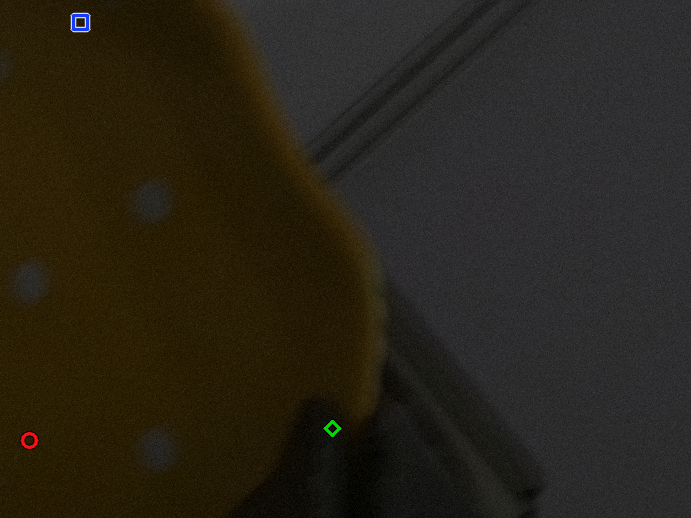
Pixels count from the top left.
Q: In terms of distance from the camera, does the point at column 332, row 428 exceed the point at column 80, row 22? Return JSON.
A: {"estimate": false}
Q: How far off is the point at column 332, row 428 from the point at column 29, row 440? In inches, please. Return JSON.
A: {"estimate_in": 2.9}
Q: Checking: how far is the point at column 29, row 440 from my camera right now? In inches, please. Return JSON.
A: {"estimate_in": 6.8}
